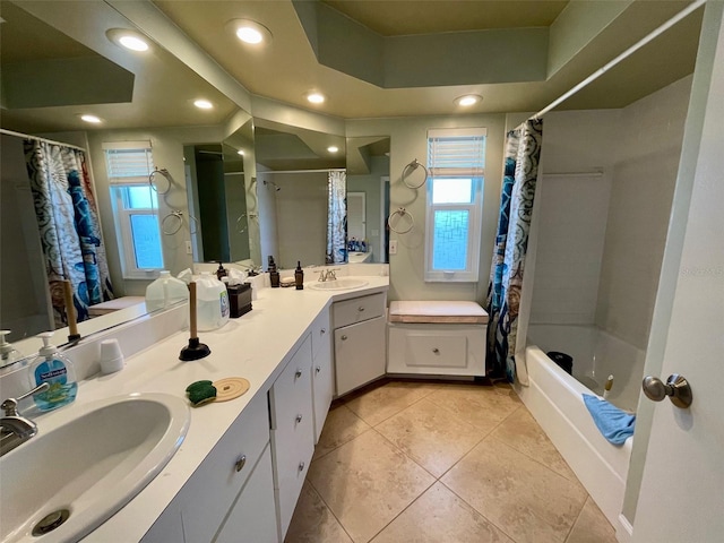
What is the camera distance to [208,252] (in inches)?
61.4

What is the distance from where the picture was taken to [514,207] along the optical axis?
2.05 m

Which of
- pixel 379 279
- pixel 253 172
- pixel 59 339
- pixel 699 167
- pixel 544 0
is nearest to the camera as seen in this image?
pixel 699 167

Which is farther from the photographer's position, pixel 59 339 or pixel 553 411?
pixel 553 411

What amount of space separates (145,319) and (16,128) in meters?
0.67

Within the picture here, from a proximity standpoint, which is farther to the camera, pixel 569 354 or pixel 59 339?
pixel 569 354

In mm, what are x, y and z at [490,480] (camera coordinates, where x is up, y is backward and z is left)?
(-1068, -1480, -657)

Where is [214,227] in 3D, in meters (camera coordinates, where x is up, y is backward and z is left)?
(0.24, -1.60, 0.82)

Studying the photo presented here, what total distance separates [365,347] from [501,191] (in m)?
1.59

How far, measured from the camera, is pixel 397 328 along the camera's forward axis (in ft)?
7.39

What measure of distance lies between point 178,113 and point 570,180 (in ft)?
8.91

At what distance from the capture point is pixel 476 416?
77.0 inches

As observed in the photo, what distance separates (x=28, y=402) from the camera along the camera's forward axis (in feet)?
2.34

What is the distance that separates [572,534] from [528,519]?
0.54 feet

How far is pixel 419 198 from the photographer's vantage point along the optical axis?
2.40 meters

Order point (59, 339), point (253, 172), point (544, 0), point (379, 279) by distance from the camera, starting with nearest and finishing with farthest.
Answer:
point (59, 339) → point (544, 0) → point (253, 172) → point (379, 279)

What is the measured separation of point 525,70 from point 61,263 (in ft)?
7.75

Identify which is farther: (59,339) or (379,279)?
(379,279)

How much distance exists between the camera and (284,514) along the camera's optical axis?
1.09 meters

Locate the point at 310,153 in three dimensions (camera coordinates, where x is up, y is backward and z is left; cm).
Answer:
(91, -223, 40)

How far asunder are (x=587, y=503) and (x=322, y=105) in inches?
108

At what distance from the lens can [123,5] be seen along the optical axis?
1039 millimetres

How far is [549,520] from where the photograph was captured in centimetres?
128
